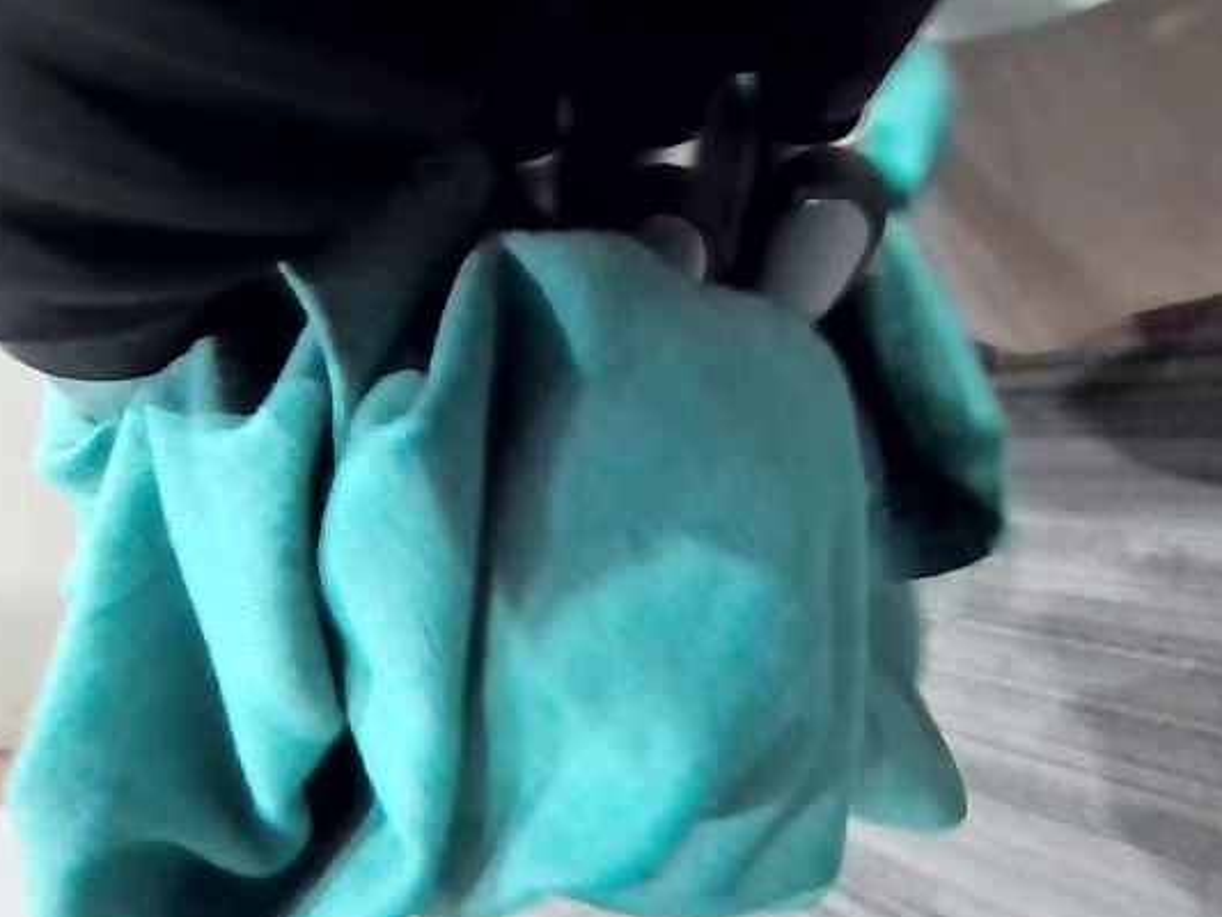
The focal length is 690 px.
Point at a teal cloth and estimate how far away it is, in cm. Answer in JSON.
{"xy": [450, 585], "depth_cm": 6.1}
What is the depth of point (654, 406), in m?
0.064
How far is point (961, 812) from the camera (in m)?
0.113
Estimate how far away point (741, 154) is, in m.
0.084
